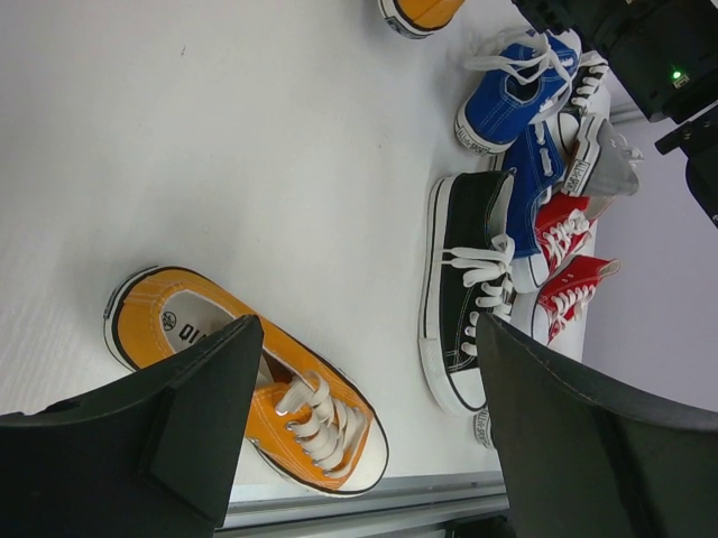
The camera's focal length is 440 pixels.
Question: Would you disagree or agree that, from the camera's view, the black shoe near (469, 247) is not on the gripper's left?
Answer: Agree.

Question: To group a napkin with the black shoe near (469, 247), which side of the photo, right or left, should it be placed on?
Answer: Right.

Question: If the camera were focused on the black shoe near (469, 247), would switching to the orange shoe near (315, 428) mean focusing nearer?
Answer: Yes.

